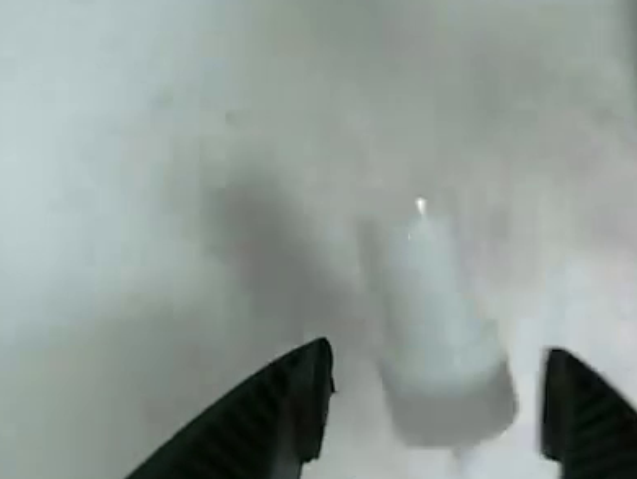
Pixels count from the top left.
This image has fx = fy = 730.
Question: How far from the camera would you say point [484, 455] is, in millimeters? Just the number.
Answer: 182

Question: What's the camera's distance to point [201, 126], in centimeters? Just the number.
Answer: 20.4

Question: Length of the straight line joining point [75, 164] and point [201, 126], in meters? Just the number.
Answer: 0.035

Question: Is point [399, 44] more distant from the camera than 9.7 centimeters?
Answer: Yes

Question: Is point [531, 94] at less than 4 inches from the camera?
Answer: No

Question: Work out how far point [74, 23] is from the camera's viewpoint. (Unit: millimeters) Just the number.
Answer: 211

